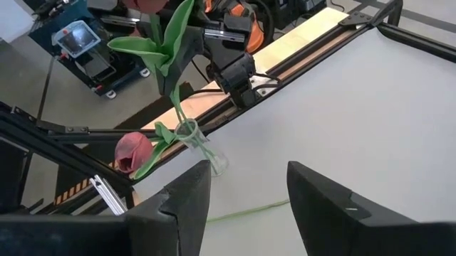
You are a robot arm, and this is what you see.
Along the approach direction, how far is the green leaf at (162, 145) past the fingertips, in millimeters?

approx. 177 millimeters

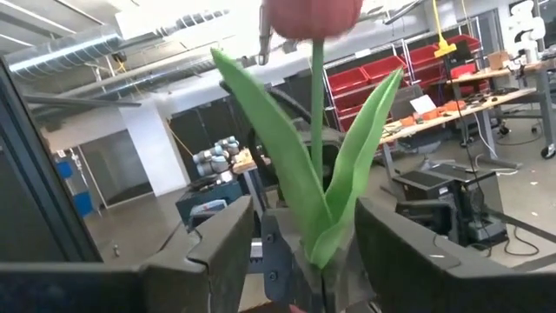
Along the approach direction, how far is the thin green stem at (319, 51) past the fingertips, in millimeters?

approx. 20 millimeters

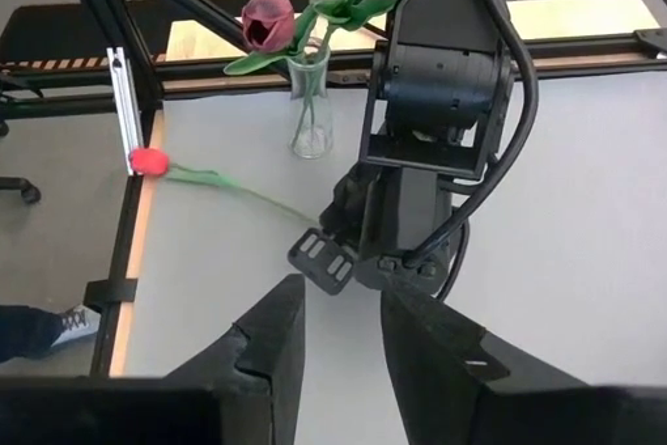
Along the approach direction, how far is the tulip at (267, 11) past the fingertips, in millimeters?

approx. 164 millimeters

